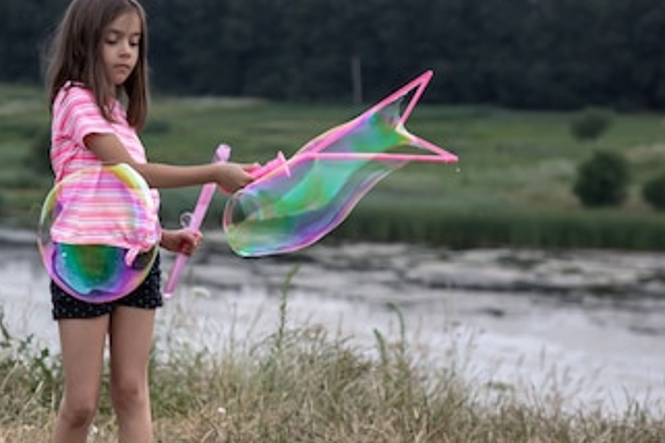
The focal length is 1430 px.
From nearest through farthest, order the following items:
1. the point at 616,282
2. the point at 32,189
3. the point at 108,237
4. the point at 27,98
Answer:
1. the point at 108,237
2. the point at 616,282
3. the point at 32,189
4. the point at 27,98

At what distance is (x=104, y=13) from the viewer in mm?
4258

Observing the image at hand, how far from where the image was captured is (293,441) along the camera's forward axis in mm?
5746

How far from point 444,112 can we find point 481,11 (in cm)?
507

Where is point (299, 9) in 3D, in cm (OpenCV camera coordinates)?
(-108, -690, 4641)

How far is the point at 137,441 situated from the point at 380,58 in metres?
42.3

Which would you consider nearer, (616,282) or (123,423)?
(123,423)

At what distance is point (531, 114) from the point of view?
45.4 metres

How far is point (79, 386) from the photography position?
4284mm

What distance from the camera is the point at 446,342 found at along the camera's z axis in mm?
14093

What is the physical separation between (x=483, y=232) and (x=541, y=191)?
15.8 ft

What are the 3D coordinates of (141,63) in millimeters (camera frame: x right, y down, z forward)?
(-593, -493, 4425)

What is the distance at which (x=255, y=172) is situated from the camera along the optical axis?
442cm

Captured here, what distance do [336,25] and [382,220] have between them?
49.1 feet

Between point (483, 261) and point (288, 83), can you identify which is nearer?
point (483, 261)

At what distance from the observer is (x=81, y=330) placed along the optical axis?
14.1 feet

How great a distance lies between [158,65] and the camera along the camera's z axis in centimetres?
4659

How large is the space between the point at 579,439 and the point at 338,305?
44.3 ft

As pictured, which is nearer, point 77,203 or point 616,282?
point 77,203

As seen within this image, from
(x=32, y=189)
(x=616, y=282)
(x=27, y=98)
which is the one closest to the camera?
(x=616, y=282)

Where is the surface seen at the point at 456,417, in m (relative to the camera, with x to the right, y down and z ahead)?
(0.54, 0.85, 6.23)

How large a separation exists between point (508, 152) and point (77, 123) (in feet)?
118

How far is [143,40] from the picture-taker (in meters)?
4.40
